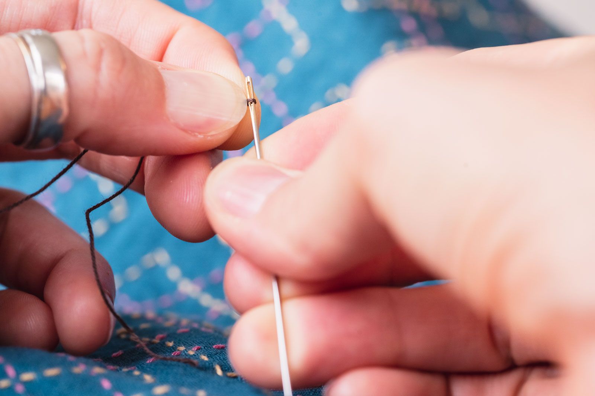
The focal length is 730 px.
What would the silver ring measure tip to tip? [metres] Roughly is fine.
0.02 m
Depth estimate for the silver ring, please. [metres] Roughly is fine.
0.12 m
